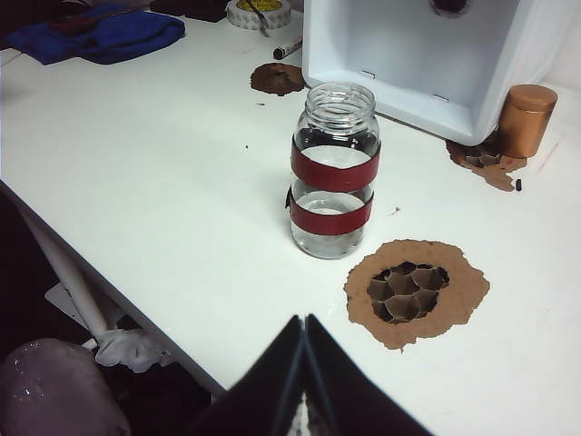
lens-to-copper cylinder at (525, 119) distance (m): 0.427
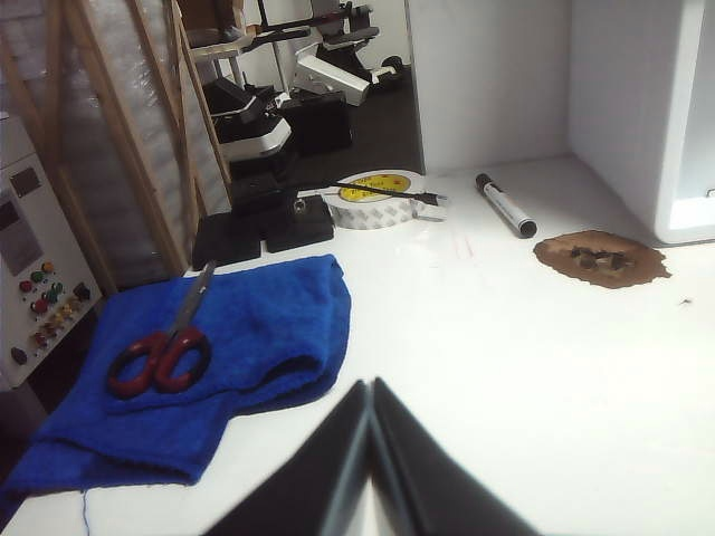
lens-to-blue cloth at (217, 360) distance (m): 0.369
